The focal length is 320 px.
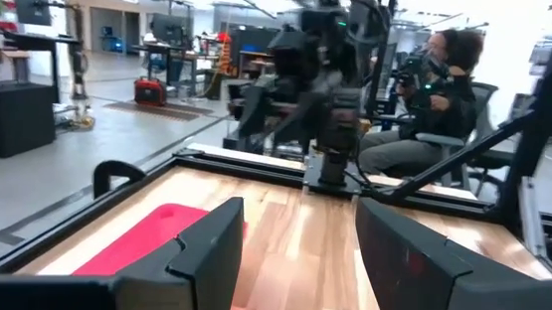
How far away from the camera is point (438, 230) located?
62.3cm

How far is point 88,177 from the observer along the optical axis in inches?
103.68

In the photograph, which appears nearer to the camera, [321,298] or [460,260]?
[460,260]

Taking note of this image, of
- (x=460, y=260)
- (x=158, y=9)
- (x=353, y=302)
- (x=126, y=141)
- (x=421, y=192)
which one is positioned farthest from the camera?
(x=158, y=9)

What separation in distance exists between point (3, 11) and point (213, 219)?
467.2 centimetres

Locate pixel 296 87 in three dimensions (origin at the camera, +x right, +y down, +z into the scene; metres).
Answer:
(0.026, -0.084, 0.405)

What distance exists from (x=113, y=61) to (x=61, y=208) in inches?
163.29

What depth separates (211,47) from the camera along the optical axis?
507.9 cm

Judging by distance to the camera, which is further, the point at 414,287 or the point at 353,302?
the point at 353,302

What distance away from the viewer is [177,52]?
198.67 inches

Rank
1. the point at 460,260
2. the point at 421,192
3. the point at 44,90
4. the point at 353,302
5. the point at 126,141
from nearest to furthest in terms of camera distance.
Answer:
the point at 460,260 < the point at 353,302 < the point at 421,192 < the point at 44,90 < the point at 126,141

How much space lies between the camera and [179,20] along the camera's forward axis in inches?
194.72

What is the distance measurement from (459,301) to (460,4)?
522.9 centimetres

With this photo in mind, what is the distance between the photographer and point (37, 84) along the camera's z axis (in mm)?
3065

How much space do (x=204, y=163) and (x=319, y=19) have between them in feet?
1.554

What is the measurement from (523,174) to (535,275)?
0.213m

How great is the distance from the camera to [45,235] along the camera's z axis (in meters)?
0.436

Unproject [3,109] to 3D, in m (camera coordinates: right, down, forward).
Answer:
(-2.327, -0.386, 2.725)

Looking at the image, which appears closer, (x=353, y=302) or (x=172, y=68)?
(x=353, y=302)

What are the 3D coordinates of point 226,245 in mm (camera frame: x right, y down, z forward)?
(-12, 23, 80)

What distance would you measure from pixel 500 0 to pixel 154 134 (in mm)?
4720

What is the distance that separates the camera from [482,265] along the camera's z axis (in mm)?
62

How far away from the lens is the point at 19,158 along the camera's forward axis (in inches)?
111.81
